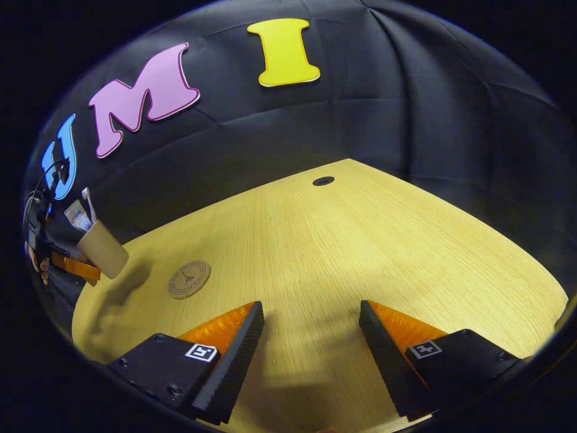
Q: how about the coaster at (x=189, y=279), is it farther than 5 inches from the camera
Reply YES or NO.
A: YES
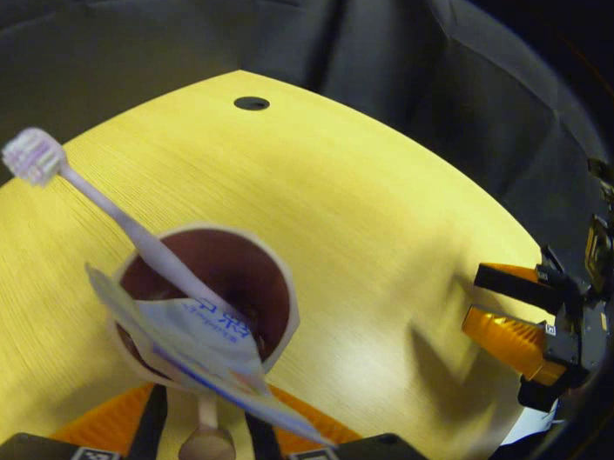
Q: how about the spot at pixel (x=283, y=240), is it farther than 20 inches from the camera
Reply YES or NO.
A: NO
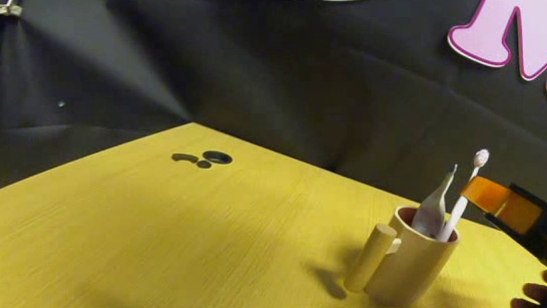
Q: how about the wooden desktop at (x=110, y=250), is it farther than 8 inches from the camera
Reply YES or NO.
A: YES
